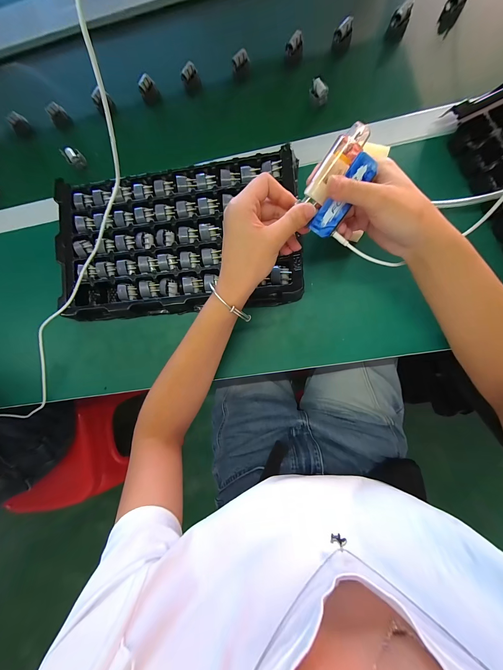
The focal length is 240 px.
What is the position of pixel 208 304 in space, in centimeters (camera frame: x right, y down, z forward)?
(-5.1, -3.6, 28.7)

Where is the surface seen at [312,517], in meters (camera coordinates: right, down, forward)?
(0.064, 0.192, 0.256)

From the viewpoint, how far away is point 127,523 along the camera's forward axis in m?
0.230

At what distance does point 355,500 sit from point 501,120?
0.508 metres

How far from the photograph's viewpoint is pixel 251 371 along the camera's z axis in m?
0.364

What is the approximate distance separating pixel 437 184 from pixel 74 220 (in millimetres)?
542

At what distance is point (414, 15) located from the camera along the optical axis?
18.96 inches

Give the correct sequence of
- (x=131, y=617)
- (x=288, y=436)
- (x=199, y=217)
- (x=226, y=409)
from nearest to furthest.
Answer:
(x=131, y=617), (x=199, y=217), (x=288, y=436), (x=226, y=409)

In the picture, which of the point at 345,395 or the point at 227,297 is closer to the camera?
the point at 227,297

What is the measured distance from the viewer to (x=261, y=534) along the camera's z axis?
0.239 m

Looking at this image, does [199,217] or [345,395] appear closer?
[199,217]

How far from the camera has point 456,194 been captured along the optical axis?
34.3cm

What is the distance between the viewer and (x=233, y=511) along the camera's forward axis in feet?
0.836

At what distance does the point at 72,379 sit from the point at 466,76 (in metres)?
0.945

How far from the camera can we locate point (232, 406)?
52.3 cm

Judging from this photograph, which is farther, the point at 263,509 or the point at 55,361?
the point at 55,361

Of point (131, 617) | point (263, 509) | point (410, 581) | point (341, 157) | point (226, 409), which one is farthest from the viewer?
point (226, 409)

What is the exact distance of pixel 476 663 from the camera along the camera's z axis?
0.131 metres

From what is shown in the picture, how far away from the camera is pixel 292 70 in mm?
394

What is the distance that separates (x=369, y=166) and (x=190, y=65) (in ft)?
1.195

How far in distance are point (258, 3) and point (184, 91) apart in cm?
20.3

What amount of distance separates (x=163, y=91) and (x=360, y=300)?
48.0 cm

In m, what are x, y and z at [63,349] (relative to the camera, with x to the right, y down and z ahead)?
(-0.296, 0.023, 0.384)
